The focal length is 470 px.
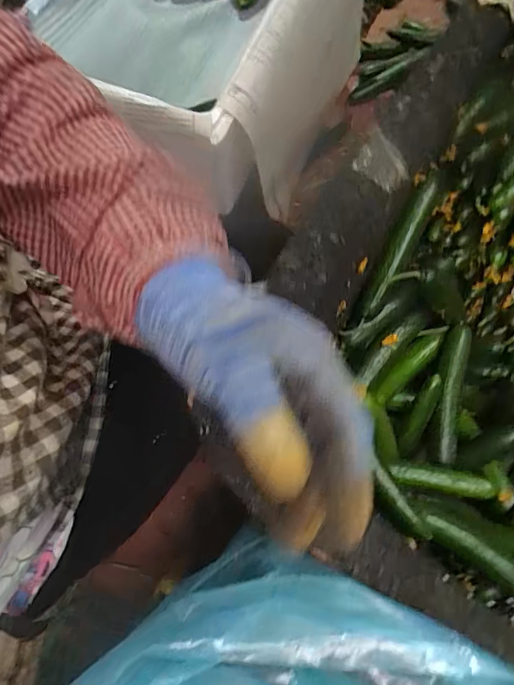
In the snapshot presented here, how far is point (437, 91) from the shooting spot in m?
0.505

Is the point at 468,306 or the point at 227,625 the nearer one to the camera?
the point at 227,625

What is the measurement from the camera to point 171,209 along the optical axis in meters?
0.251

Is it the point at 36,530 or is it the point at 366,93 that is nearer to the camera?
the point at 36,530

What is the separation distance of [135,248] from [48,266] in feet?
0.311

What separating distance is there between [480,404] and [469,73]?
1.549 feet

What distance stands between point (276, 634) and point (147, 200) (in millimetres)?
232

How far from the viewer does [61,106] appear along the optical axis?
0.882 ft

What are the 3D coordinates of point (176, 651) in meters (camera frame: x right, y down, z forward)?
(-0.042, 0.161, 0.244)

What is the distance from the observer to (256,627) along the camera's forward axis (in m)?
0.243

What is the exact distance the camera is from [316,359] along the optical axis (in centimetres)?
20.3

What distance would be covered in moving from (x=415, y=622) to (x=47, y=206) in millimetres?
304

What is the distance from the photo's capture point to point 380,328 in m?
0.636

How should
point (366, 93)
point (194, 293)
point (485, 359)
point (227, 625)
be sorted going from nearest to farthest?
point (194, 293), point (227, 625), point (485, 359), point (366, 93)

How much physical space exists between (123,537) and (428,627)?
1.074 feet

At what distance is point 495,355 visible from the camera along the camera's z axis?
0.665 metres

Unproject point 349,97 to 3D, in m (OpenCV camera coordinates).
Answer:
(0.187, -0.494, 0.942)

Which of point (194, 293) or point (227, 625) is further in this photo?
point (227, 625)

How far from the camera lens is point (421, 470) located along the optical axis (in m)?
0.576

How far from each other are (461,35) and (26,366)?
17.60 inches

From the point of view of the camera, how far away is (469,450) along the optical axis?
0.615 meters

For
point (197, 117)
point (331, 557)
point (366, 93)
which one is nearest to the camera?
point (331, 557)

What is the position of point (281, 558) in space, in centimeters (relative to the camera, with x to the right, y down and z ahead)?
(1.4, 12.8, 27.8)
